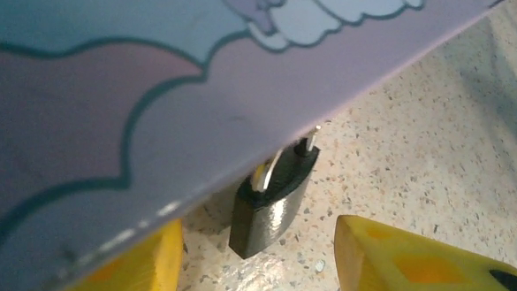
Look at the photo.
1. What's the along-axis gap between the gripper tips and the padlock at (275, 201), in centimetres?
0.5 centimetres
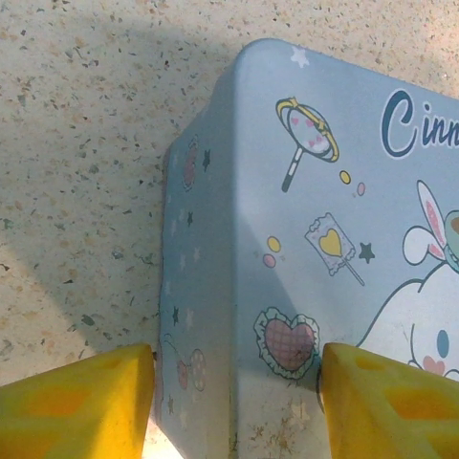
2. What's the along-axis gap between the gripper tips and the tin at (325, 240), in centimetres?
2.1 centimetres
